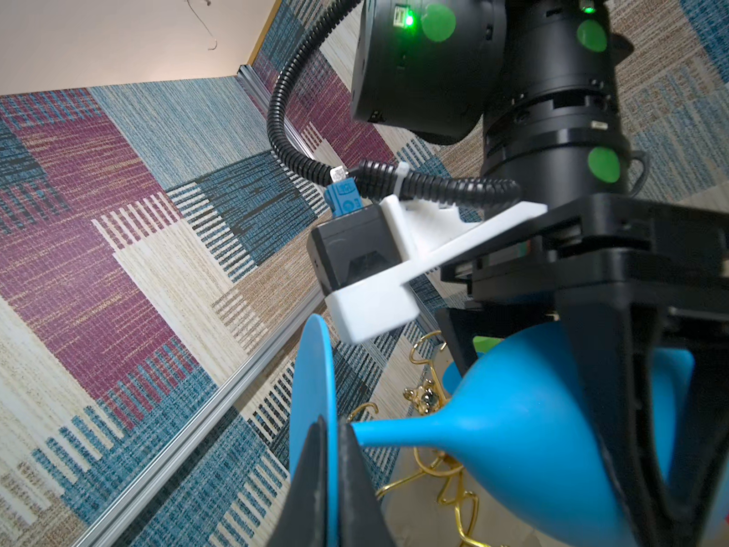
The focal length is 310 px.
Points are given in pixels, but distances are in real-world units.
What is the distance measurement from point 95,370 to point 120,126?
42.0 cm

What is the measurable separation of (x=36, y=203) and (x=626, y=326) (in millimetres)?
649

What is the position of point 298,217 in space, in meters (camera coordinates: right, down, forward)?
(-0.179, -0.139, 0.788)

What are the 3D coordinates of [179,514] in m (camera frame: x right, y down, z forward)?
(-0.269, 0.326, 0.425)

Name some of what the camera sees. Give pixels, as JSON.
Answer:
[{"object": "wine glass", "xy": [503, 426]}]

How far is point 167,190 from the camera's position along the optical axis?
555mm

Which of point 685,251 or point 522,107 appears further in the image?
point 522,107

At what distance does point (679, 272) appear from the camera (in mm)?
104

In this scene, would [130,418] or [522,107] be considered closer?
[522,107]

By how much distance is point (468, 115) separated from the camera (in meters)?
0.15

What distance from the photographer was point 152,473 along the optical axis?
1.246ft

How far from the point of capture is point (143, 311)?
46.4 centimetres

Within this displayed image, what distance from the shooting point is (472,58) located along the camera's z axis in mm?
137

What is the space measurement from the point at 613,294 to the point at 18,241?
62.3 centimetres

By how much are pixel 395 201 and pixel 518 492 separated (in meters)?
0.11

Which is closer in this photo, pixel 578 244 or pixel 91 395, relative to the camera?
pixel 578 244

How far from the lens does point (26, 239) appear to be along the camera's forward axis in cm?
38.3

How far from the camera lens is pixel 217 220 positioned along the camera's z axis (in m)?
0.61
